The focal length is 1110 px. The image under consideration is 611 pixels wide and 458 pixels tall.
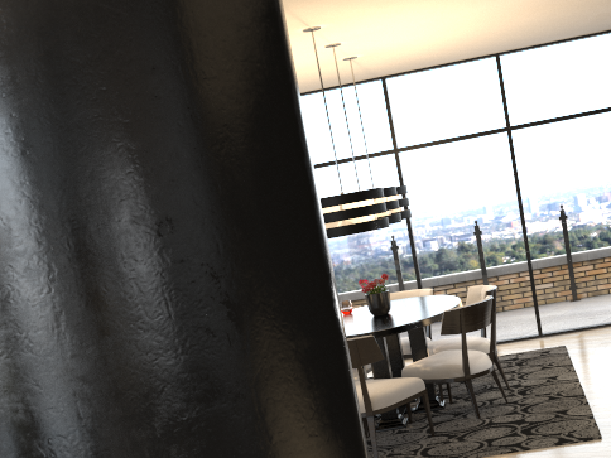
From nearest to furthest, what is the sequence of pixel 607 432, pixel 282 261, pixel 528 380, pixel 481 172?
pixel 282 261 → pixel 607 432 → pixel 528 380 → pixel 481 172

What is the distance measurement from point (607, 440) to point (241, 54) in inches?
188

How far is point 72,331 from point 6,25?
20.5 inches

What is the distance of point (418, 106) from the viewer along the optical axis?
11.1 metres

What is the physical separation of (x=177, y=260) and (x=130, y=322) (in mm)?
140

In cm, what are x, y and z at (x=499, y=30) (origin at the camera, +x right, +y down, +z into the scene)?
(156, -157, 930)

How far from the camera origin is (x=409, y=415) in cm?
782

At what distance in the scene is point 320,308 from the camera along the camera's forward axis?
223 centimetres

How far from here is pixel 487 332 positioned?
1103cm

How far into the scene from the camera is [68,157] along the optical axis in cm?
201

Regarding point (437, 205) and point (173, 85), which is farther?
point (437, 205)

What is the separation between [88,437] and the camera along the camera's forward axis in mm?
2008

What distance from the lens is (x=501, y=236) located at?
10958 mm

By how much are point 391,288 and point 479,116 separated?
185 centimetres

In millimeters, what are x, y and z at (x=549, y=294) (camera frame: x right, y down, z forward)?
(2397, 628, 10894)

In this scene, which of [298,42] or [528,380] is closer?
[298,42]

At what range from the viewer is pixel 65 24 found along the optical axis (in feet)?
6.61

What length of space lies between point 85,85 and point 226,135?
263mm

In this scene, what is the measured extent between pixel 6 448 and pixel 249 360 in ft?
1.53

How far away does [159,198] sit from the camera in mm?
2045

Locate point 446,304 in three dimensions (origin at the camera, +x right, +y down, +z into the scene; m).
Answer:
(1.03, 0.55, 8.18)

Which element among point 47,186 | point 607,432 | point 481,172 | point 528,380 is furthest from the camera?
point 481,172

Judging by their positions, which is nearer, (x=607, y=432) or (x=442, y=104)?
(x=607, y=432)
